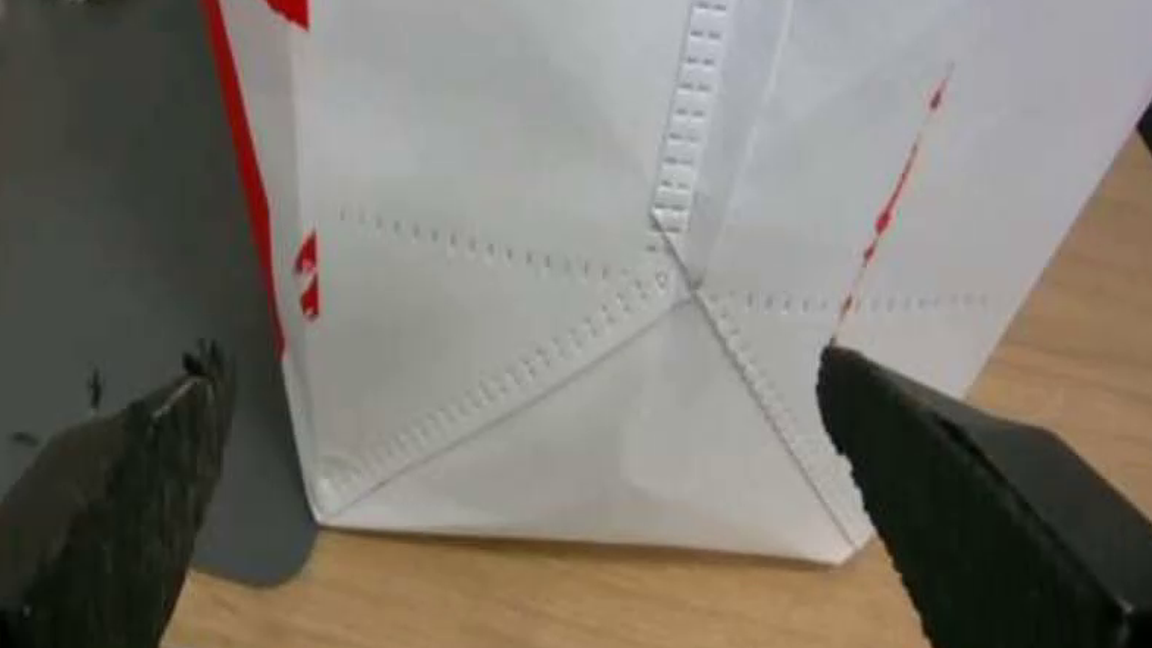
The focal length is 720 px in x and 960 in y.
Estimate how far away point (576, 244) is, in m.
0.18
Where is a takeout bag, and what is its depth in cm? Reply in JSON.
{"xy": [613, 125], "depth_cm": 16.8}
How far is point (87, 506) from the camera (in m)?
0.08
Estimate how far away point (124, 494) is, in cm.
9.0
